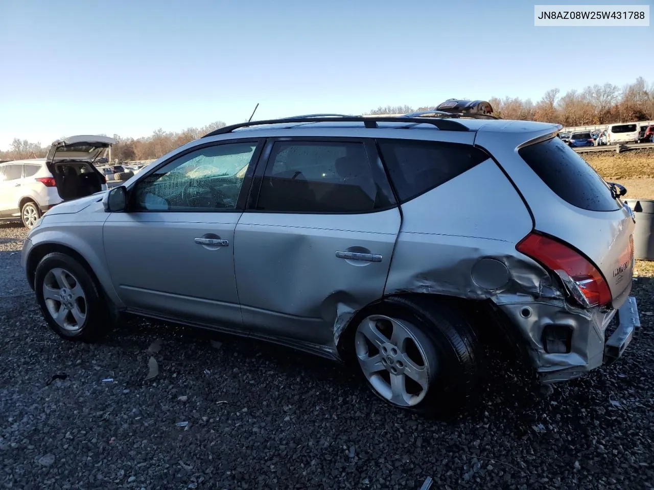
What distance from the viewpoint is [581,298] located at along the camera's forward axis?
2.27 metres

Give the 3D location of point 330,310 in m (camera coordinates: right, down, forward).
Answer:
(0.02, 0.39, 2.89)

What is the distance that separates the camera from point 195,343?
389cm

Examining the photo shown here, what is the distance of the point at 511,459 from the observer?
7.93 ft

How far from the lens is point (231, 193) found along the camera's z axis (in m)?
3.25

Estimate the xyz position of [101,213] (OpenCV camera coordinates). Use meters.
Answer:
(-1.74, -0.25, 3.76)

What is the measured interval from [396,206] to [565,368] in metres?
1.16

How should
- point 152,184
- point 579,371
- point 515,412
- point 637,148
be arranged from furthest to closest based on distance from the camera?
point 637,148 → point 152,184 → point 515,412 → point 579,371

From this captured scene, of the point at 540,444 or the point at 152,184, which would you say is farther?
the point at 152,184

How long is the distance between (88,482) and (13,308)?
128 inches

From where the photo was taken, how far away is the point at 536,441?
8.30 feet

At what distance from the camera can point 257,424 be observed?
2803mm

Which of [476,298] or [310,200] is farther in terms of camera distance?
[310,200]

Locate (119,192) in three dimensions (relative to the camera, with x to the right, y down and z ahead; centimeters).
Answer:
(-153, -39, 358)

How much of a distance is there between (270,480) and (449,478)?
2.84ft

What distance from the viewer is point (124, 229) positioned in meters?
3.58

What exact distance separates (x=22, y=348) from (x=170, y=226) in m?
1.79

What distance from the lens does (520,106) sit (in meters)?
76.7

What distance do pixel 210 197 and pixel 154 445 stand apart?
1.58m

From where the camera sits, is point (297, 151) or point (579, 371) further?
point (297, 151)

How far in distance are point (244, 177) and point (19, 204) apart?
1032 cm

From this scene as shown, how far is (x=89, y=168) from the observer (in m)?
11.0

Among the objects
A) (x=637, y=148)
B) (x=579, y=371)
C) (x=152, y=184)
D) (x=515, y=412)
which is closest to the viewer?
(x=579, y=371)
